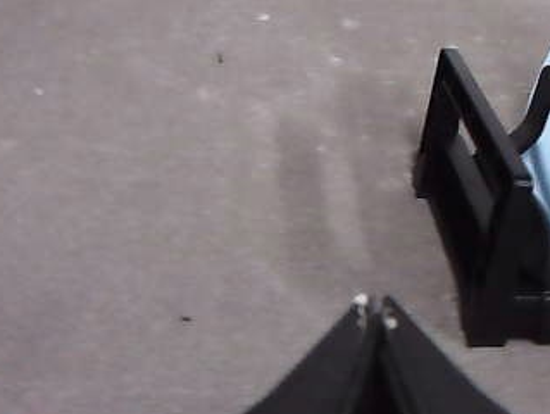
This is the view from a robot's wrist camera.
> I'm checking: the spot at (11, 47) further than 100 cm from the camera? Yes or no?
no
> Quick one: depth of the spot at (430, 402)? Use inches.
about 3.7 in
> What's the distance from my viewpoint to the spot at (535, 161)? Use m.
about 0.376 m
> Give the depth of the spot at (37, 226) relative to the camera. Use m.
about 0.351 m
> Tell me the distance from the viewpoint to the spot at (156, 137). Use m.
about 0.420 m
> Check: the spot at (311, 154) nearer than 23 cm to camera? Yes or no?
no
